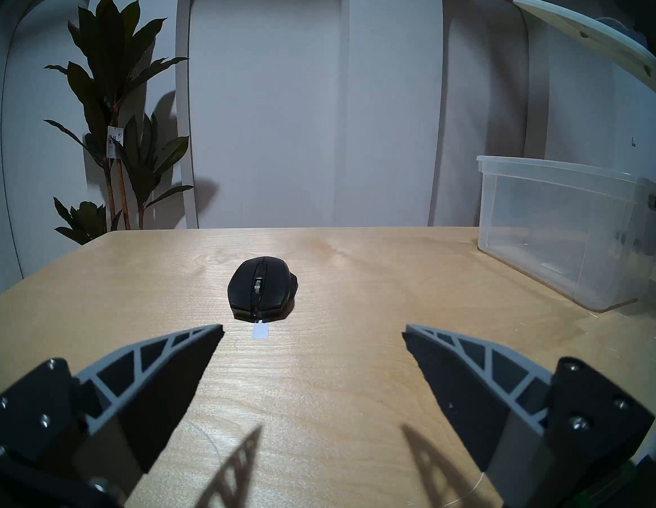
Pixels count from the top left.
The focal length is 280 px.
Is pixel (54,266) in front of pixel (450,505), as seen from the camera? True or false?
False
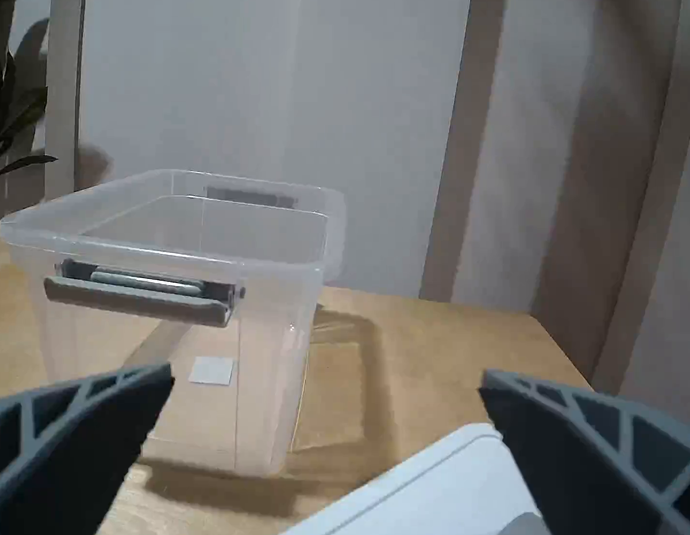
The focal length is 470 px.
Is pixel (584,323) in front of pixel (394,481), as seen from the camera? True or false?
False
